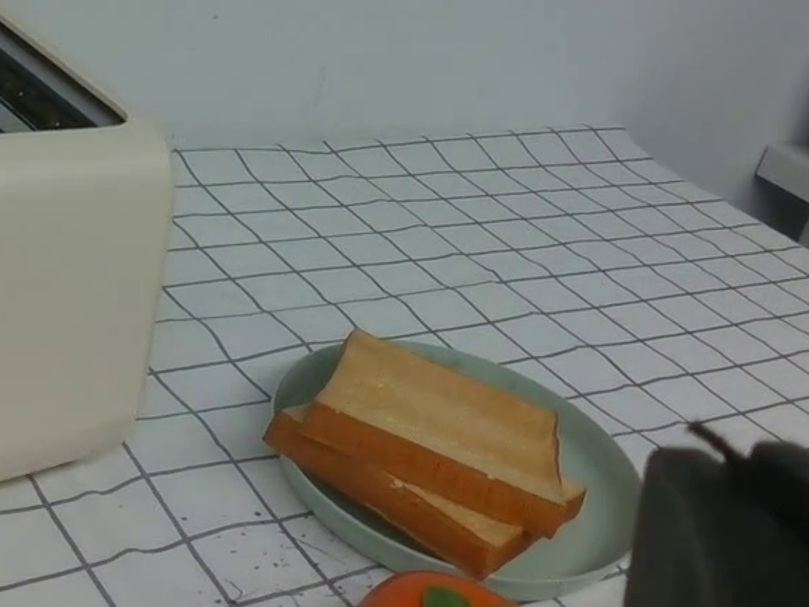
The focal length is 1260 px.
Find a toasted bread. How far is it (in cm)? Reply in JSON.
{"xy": [476, 541], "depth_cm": 53.9}
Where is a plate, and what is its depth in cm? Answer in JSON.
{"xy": [562, 562], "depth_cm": 58.8}
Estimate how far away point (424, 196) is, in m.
0.966
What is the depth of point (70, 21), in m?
0.833
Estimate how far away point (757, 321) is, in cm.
89.6
